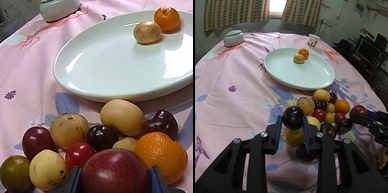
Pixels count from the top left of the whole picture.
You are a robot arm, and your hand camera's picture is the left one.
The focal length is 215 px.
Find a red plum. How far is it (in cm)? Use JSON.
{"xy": [116, 184], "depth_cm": 10.1}
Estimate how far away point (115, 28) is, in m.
0.389
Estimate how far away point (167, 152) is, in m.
0.157
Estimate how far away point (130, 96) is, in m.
0.220
